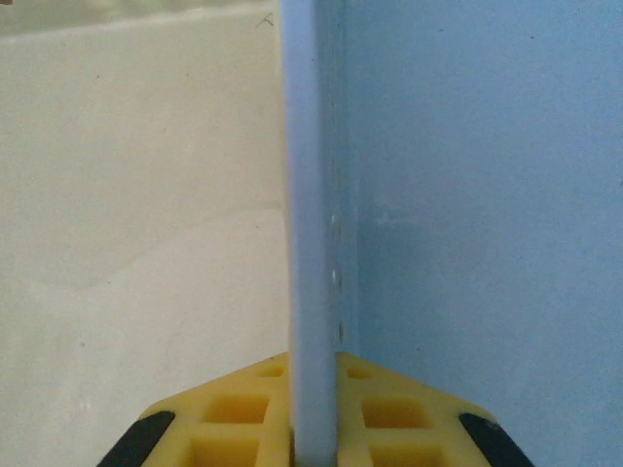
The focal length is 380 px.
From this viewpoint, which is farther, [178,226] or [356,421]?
[178,226]

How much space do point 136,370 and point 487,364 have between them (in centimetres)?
13.6

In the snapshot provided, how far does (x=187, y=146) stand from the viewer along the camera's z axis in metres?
0.15

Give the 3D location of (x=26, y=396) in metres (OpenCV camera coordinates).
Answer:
(-0.126, 0.072, 0.168)

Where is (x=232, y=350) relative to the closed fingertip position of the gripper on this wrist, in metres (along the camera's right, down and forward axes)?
(-0.031, 0.012, 0.053)

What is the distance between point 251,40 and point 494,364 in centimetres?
14.8

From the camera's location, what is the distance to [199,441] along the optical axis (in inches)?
2.33

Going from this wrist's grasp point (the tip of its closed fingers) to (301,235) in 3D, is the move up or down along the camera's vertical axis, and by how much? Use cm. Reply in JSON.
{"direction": "up", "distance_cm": 3.3}

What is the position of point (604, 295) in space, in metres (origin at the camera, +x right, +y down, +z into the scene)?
(0.098, 0.020, 0.125)

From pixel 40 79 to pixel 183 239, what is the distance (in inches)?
3.90

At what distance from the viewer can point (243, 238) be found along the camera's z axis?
15.0cm

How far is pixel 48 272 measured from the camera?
166mm

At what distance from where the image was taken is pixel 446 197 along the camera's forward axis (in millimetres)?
137

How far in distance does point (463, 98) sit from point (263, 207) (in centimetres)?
8.3

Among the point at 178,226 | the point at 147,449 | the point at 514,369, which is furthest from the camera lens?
the point at 178,226

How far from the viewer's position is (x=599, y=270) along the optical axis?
12.6cm

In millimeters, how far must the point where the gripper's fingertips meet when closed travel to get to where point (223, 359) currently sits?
66

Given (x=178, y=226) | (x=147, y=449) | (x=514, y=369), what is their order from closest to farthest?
(x=147, y=449)
(x=514, y=369)
(x=178, y=226)

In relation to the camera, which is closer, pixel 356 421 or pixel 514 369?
pixel 356 421

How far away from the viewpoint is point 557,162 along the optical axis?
0.426 feet

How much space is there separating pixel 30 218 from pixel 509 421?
207mm

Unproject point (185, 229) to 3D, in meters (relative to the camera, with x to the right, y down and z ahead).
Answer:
(-0.050, -0.002, 0.155)

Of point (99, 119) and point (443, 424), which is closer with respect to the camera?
point (443, 424)

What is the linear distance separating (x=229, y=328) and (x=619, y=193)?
0.14m

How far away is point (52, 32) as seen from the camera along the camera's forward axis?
0.17m

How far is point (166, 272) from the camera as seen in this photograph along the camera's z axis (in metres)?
0.16

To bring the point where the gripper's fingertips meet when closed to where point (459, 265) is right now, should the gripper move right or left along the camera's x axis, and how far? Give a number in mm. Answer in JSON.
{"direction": "right", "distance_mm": 52}
